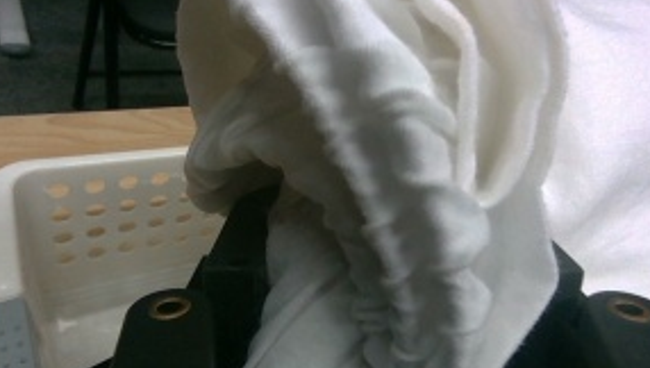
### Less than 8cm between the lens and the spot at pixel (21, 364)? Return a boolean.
false

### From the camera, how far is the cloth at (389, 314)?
It's 6.9cm away.

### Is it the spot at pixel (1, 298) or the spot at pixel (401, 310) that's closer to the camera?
The spot at pixel (401, 310) is closer to the camera.

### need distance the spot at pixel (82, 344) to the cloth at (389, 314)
Best guess: 22.1cm.

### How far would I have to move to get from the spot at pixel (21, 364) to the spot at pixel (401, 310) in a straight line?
Roughly 13.9cm.

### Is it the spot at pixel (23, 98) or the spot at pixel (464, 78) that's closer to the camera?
The spot at pixel (464, 78), I think.

